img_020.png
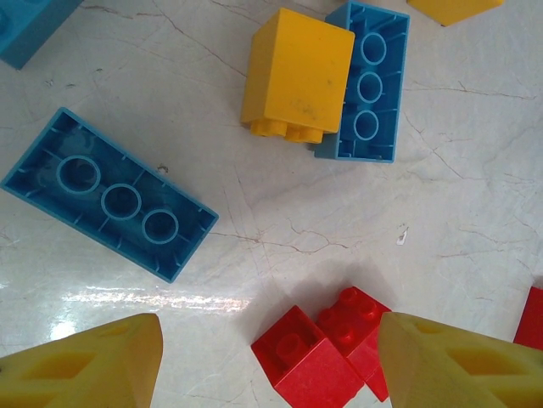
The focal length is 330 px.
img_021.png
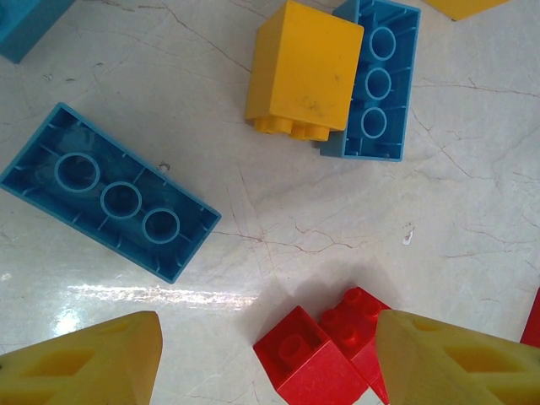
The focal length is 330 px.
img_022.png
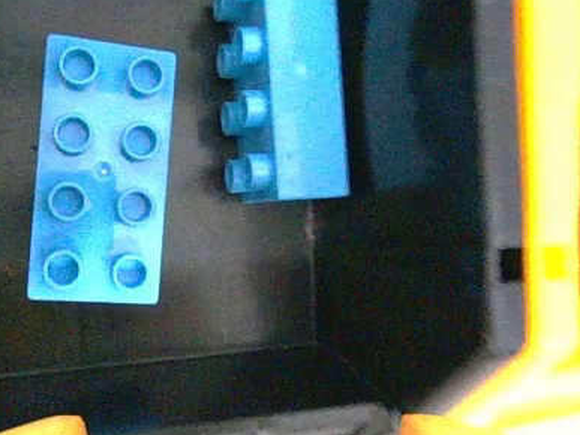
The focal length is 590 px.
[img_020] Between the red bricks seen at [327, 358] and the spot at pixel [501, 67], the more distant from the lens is the spot at pixel [501, 67].
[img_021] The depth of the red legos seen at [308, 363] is 0.139 m.
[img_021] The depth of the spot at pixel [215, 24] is 0.133 m.
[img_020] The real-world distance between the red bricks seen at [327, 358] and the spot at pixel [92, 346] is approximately 0.106 m.
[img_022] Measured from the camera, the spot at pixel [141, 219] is 0.139 m away.
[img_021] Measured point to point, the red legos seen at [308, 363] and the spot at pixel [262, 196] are 0.075 m apart.
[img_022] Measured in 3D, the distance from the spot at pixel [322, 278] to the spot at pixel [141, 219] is 0.059 m.
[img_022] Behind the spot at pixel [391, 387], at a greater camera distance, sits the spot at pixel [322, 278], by 0.032 m.
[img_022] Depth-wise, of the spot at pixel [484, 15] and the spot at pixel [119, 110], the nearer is the spot at pixel [484, 15].
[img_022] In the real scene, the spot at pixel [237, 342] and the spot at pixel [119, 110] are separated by 0.075 m, point to point.
